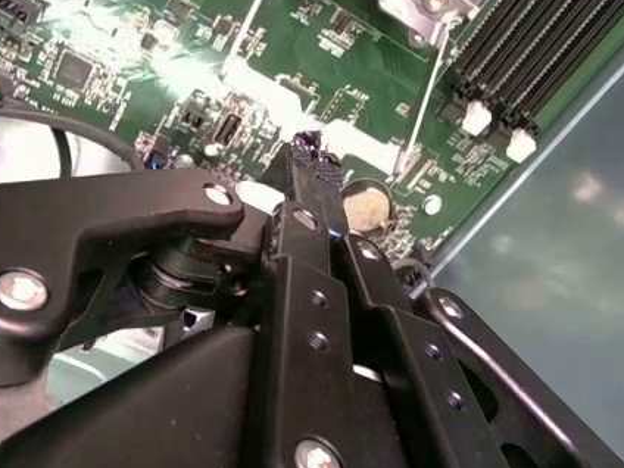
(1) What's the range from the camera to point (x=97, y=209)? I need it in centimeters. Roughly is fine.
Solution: Approximately 9 cm.
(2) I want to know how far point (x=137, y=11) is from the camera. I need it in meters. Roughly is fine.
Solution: Approximately 0.19 m.
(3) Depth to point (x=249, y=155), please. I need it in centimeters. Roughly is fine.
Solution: Approximately 23 cm.
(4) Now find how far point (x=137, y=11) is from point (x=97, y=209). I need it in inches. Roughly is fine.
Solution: Approximately 5 in.
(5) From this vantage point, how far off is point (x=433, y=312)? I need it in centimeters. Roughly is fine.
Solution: Approximately 12 cm.
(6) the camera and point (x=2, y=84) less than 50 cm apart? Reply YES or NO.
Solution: YES.
